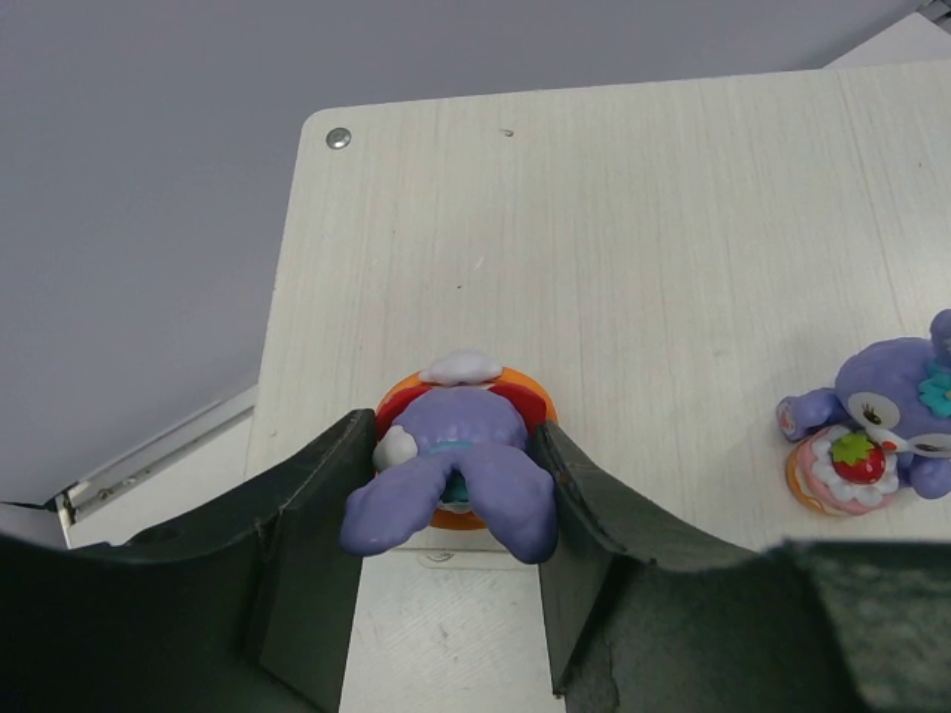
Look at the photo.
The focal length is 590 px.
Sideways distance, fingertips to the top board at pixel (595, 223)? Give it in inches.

right: 2.1

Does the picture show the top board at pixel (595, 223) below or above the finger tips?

above

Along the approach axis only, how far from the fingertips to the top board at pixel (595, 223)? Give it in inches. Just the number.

4.4

